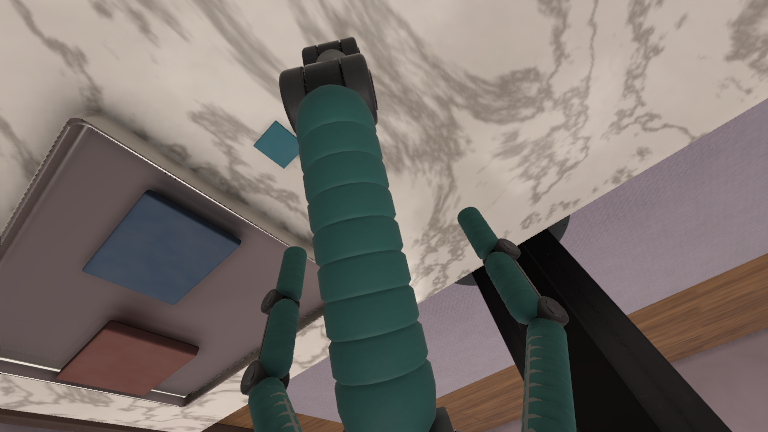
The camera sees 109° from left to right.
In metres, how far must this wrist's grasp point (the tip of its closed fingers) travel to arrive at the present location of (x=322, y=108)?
0.126

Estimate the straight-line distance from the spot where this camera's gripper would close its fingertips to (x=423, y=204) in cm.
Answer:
26.6

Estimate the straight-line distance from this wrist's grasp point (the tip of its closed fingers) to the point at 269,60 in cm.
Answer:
21.9

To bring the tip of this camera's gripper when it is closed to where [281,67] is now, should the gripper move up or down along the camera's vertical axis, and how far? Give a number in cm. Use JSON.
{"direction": "up", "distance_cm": 14.3}

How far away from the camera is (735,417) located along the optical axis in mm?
2070

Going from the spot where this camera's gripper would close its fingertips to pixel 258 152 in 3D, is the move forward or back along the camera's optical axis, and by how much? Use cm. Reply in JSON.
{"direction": "forward", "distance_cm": 17.4}

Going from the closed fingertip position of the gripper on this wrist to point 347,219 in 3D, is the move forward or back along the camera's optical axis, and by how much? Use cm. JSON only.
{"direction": "back", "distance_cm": 13.0}

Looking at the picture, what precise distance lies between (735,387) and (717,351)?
0.259 meters

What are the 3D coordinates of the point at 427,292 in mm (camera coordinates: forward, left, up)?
(571, -89, -157)

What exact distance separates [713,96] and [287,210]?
0.612 m

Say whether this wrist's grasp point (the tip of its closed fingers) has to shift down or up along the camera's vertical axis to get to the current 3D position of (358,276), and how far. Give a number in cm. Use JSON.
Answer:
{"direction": "down", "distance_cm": 2.4}

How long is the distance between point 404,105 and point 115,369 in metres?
0.734

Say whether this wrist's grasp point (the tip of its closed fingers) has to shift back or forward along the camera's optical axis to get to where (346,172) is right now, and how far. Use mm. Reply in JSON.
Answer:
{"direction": "back", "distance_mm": 129}

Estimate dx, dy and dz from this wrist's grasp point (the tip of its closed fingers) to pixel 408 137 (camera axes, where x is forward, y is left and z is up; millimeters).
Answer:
(187, -40, 87)

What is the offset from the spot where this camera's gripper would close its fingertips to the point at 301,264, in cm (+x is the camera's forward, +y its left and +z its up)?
(0.8, 4.6, -4.7)

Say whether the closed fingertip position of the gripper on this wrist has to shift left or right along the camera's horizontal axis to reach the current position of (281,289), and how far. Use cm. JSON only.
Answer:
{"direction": "left", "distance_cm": 5.2}

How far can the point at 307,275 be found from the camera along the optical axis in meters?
0.485

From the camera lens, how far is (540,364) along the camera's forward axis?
10.7 cm

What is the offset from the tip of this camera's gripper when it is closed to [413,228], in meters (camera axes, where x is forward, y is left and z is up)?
(0.284, -0.057, -0.036)

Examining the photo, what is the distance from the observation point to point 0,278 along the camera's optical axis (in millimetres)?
408
